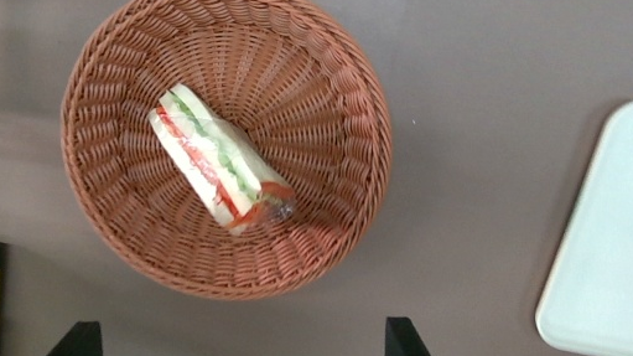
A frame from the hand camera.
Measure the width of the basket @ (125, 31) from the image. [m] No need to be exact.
The basket @ (125, 31): about 0.29 meters.
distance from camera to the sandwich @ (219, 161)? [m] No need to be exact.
About 0.39 meters.
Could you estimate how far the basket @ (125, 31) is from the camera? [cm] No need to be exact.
Maybe 40 centimeters.
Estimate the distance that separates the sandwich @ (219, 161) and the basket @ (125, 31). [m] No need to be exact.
Roughly 0.14 meters in a straight line.
